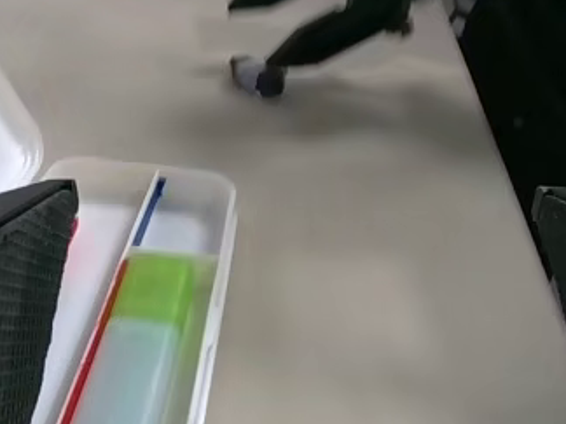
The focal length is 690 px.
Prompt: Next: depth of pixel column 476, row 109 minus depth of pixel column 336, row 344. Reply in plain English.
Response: 18.7 cm farther.

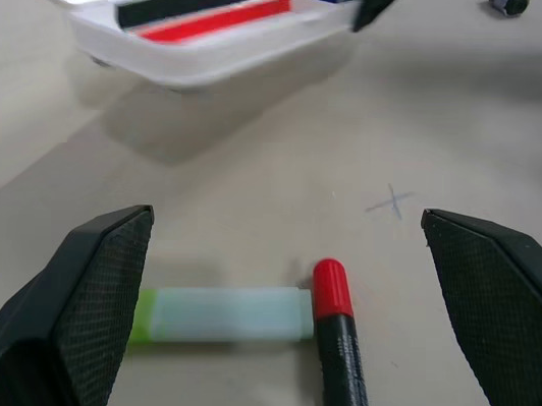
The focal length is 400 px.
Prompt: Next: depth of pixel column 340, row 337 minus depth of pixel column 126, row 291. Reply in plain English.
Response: 8.2 cm farther.

